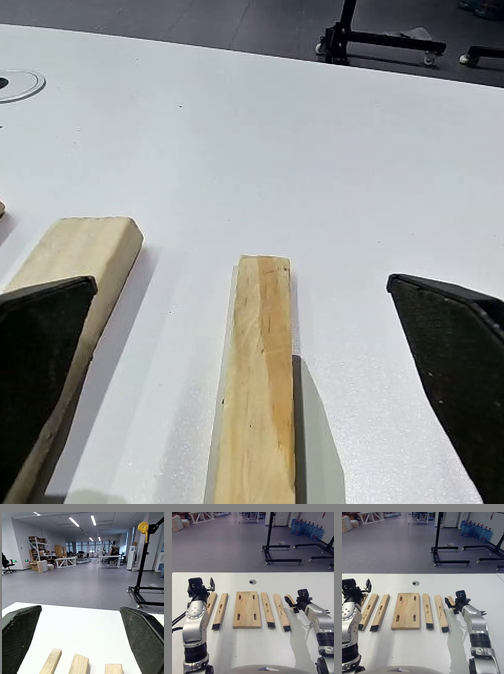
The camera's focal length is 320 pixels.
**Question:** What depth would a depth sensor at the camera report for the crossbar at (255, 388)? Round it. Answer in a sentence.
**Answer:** Relative to the camera, the crossbar at (255, 388) sits at a depth of 10 centimetres.

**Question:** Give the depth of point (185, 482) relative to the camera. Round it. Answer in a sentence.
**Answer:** From where the picture was taken, point (185, 482) is about 10 centimetres away.

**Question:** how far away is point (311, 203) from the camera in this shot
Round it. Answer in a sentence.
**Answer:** From the viewpoint of this photo, point (311, 203) is 20 centimetres away.

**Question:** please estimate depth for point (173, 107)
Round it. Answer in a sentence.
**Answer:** Point (173, 107) is at a depth of 25 centimetres.

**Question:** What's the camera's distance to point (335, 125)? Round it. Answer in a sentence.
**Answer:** Along the camera's viewing axis, point (335, 125) is 25 centimetres out.

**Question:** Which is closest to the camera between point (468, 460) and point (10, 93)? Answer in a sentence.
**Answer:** Between point (468, 460) and point (10, 93), the one more in the foreground is point (468, 460).

